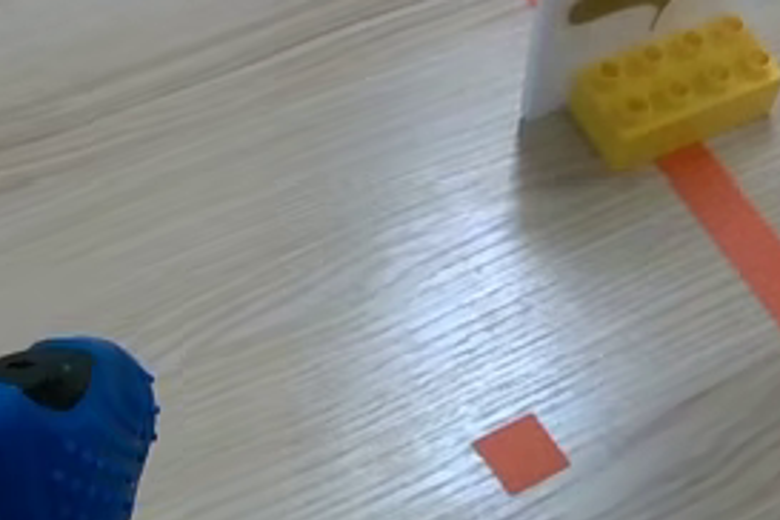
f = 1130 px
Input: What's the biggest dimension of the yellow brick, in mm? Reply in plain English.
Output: The physical length of the yellow brick comes to roughly 68 millimetres.
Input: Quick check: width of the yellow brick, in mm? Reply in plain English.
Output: The yellow brick is roughly 35 millimetres across.
